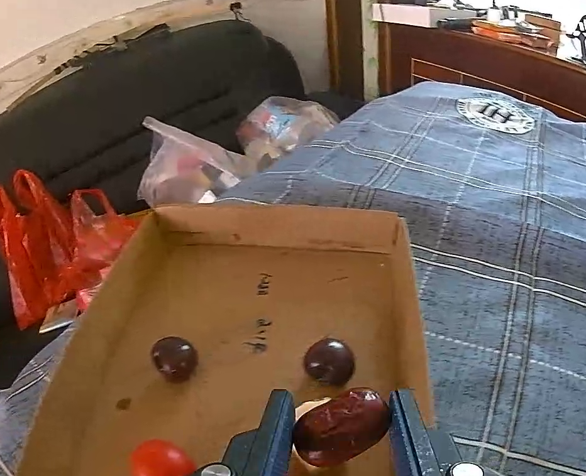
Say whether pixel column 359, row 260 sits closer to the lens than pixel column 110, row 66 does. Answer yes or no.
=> Yes
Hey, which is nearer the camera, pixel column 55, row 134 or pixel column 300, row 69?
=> Pixel column 55, row 134
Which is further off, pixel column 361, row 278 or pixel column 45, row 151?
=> Pixel column 45, row 151
